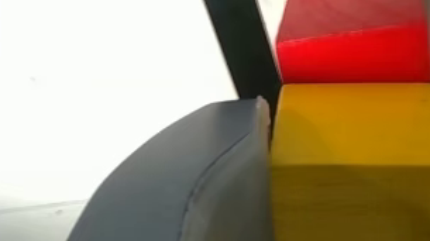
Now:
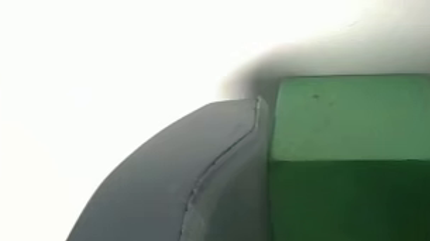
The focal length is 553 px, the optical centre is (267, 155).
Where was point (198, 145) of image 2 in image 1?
moved
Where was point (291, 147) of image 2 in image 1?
moved
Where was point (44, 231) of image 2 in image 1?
out of view
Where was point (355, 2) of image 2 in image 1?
out of view
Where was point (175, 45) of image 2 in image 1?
out of view
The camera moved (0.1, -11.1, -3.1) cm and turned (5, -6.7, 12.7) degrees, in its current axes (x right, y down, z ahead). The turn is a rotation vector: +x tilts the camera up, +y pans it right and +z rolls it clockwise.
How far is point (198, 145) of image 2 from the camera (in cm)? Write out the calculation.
In image 1: it moved, so can't triangulate
Depth ≈ 10.2 cm
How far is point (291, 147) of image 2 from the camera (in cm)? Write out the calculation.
In image 1: it moved, so can't triangulate
Depth ≈ 11.6 cm
